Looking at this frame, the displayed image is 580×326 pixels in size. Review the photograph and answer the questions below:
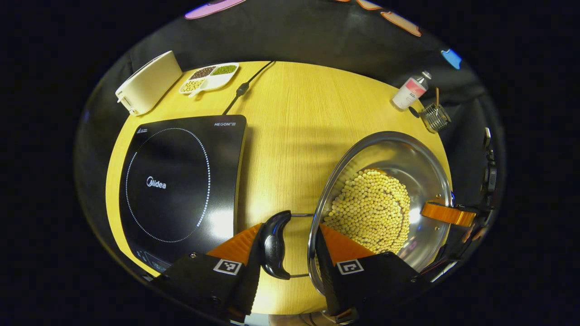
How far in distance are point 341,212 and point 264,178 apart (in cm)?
11.2

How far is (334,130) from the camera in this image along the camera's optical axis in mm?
220

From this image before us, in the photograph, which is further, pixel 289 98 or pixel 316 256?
pixel 289 98

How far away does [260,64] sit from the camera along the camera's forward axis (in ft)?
0.840

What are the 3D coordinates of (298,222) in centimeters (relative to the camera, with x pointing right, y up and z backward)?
(1.0, -8.0, -17.6)

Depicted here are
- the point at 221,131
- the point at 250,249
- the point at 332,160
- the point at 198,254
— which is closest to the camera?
the point at 198,254

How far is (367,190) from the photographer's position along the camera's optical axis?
177 mm

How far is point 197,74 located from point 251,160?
292 mm

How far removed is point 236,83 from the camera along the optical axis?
0.758 feet

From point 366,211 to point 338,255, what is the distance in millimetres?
114

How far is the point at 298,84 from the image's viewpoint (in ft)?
0.802

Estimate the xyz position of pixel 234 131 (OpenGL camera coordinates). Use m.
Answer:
(-0.069, 0.051, -0.162)

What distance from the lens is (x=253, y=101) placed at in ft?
0.723

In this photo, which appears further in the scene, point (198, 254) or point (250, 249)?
point (250, 249)

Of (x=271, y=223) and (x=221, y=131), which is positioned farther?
(x=221, y=131)

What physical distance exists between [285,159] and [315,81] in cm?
21.1

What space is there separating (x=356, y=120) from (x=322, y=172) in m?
0.136

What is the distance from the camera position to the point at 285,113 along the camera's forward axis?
8.61 inches

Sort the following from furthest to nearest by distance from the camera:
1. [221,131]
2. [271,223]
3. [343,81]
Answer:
1. [343,81]
2. [221,131]
3. [271,223]

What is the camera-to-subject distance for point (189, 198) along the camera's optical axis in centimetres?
13.4

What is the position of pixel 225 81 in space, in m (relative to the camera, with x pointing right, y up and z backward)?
(-0.132, 0.199, -0.223)

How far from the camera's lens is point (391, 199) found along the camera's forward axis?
0.176m

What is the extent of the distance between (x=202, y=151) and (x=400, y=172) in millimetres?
280
